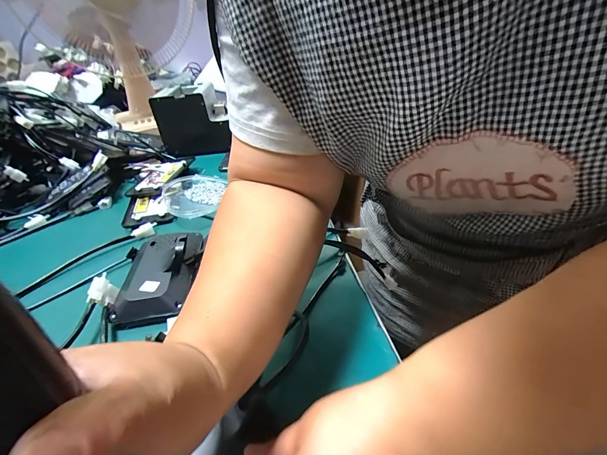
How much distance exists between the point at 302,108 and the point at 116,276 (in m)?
0.35

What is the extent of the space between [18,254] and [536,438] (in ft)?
2.38

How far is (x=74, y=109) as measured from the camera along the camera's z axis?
0.77 m

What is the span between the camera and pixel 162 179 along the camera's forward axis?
63.6 cm

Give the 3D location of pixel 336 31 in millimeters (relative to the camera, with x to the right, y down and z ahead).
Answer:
(20, -116, 184)

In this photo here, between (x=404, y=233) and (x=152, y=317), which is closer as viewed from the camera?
(x=152, y=317)

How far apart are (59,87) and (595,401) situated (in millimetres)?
1306

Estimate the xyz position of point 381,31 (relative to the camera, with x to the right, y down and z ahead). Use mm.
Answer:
(43, -107, 171)

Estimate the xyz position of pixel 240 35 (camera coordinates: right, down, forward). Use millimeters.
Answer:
(-45, -137, 222)

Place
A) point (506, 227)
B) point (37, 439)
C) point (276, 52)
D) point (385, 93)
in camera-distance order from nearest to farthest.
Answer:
point (37, 439) < point (385, 93) < point (276, 52) < point (506, 227)

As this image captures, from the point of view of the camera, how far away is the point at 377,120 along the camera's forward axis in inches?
8.59

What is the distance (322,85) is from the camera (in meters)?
0.21

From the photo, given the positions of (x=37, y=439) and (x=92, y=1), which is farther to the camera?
(x=92, y=1)

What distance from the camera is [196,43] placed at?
1314mm

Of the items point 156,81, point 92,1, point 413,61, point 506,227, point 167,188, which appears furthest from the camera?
point 156,81

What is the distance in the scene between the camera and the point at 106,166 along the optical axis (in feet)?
2.13

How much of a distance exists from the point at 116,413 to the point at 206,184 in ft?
1.82

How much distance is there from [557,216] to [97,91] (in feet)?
4.14

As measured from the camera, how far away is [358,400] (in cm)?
18.5

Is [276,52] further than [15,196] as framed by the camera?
No

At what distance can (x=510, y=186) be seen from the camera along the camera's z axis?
219 mm

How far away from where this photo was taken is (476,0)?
0.15 metres

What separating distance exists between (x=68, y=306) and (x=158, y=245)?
0.471 ft
